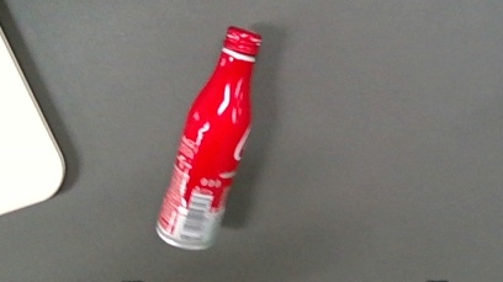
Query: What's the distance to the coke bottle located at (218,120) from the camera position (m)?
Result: around 0.367 m
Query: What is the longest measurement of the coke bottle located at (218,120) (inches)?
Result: around 7.3 in
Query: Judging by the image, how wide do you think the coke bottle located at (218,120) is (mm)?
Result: around 47 mm
